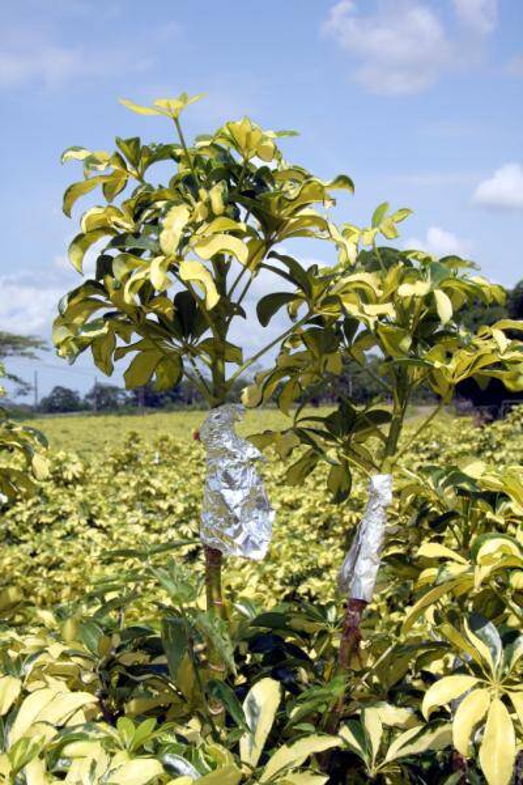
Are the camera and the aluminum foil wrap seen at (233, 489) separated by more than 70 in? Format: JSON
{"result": false}
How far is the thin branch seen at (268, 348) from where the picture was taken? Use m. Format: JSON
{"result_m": 1.243}
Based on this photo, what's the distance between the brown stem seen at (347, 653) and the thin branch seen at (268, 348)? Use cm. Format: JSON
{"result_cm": 30.1}
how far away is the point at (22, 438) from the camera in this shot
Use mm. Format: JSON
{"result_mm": 1637}
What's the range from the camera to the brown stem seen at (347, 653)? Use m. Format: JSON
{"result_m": 1.228}
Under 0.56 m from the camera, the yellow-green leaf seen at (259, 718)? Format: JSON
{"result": false}
